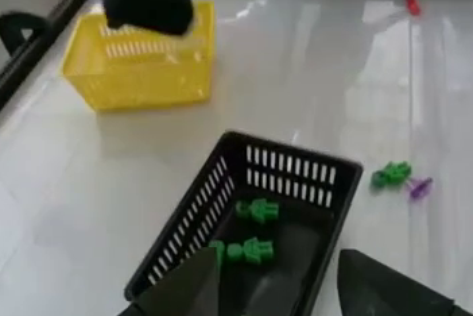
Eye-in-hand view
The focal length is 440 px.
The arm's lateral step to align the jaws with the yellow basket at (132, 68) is 113 mm to the left.
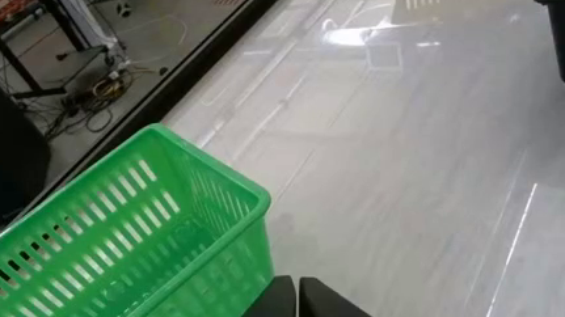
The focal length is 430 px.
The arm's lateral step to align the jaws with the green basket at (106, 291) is 97 mm to the left.
